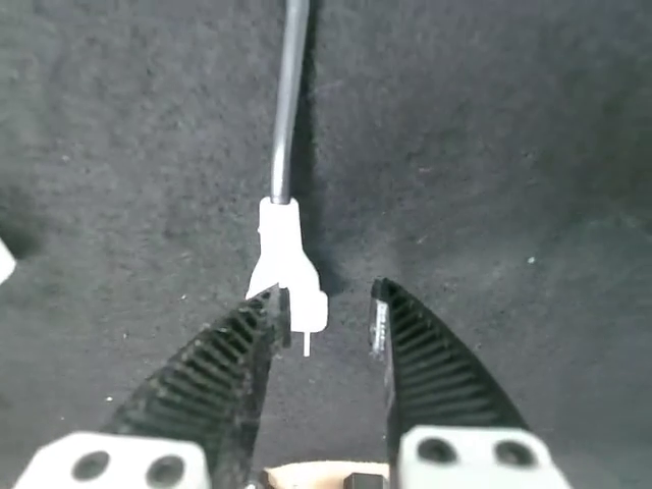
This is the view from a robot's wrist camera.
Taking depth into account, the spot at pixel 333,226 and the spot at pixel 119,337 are 3.3 in apart.
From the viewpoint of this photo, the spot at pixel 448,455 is 3.0 in away.
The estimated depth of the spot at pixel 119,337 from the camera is 6.1 in.
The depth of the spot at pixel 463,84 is 4.1 in.
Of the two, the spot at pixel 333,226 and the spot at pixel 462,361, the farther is the spot at pixel 333,226.
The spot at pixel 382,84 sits 4.1 in from the camera.
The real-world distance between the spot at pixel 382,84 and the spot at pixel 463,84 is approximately 0.7 in.
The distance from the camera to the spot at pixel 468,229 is 4.9 in.
